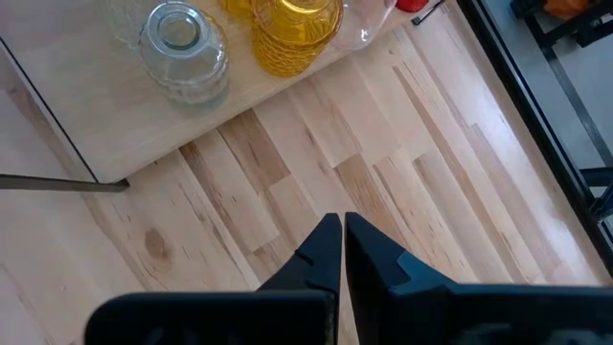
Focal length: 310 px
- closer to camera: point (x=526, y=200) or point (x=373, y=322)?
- point (x=373, y=322)
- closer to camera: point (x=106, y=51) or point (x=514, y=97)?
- point (x=106, y=51)
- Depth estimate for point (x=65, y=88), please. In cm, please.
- 25.9 cm
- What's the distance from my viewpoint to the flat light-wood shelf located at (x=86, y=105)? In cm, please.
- 26.2 cm
